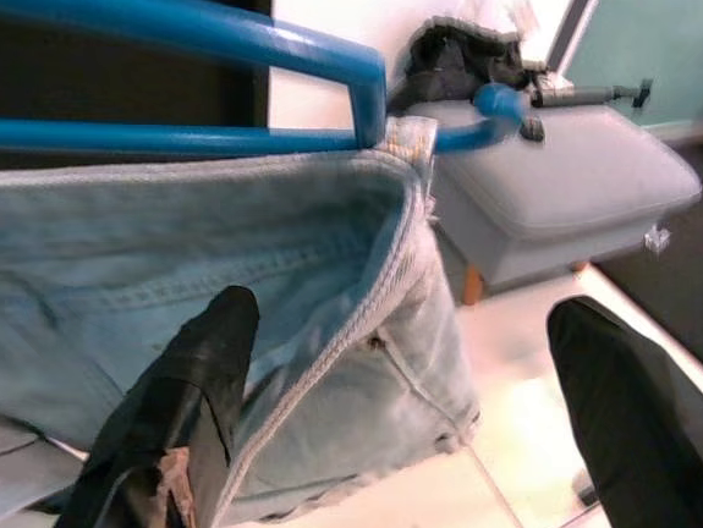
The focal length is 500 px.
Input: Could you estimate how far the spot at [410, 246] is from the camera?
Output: 0.096 m
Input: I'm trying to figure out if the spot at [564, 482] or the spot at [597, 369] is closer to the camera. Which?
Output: The spot at [597, 369]
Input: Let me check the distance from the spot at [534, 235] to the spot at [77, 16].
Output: 0.841 m
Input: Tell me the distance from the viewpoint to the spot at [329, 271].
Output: 0.118 m
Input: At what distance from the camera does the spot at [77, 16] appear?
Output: 0.076 m
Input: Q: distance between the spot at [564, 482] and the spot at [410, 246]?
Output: 0.908 m
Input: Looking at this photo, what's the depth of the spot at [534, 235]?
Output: 0.838 m
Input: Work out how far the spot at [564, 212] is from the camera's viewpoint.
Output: 0.841 m
